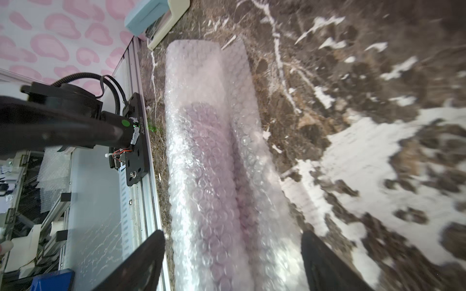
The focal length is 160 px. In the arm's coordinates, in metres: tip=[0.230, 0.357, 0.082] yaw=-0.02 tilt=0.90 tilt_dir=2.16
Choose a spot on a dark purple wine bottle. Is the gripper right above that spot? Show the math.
Dark purple wine bottle: pixel (209, 151)
Spot straight below the gripper: (278, 220)
Offset right in the picture ≈ -0.047 m
Offset up in the picture ≈ 0.058 m
Picture right, in the arm's axes = (cos(yaw), sin(yaw)) = (cos(-0.02), sin(-0.02)) = (1.000, -0.020)
Picture up, in the arm's axes = (-sin(yaw), cos(yaw)) = (0.020, 1.000)
Move = offset right × picture right + offset up × picture up = -0.047 × (1.000, -0.020) + 0.058 × (0.020, 1.000) = (-0.046, 0.059) m
New position = tip + move = (0.230, 0.357) + (-0.046, 0.059) = (0.184, 0.416) m
Length of the move = √((-0.046)² + 0.059²) = 0.075 m
Lined up (within 0.02 m)? 0.075 ≥ 0.02, so no
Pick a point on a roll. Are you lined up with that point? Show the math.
Roll: pixel (214, 189)
Spot straight below the gripper: (278, 220)
Offset right in the picture ≈ -0.041 m
Offset up in the picture ≈ 0.025 m
Picture right, in the arm's axes = (cos(yaw), sin(yaw)) = (cos(-0.02), sin(-0.02)) = (1.000, -0.020)
Picture up, in the arm's axes = (-sin(yaw), cos(yaw)) = (0.020, 1.000)
Move = offset right × picture right + offset up × picture up = -0.041 × (1.000, -0.020) + 0.025 × (0.020, 1.000) = (-0.041, 0.026) m
New position = tip + move = (0.230, 0.357) + (-0.041, 0.026) = (0.189, 0.383) m
Length of the move = √((-0.041)² + 0.026²) = 0.049 m
Lined up (within 0.02 m)? 0.049 ≥ 0.02, so no
